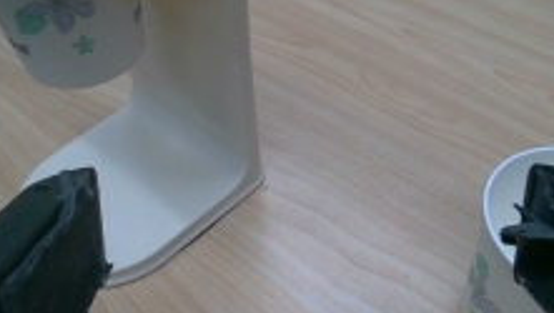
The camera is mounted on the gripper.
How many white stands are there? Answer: There is one white stand.
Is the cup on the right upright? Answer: Yes, it is upright with its open rim facing up.
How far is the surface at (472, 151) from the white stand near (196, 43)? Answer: 17.7 cm
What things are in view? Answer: A white stand, flower-patterned cups, dark gripper fingers and a wood-grain surface are in view.
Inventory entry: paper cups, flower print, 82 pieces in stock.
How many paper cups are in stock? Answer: 82 pieces
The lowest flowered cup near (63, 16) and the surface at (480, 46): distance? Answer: 30.5 cm
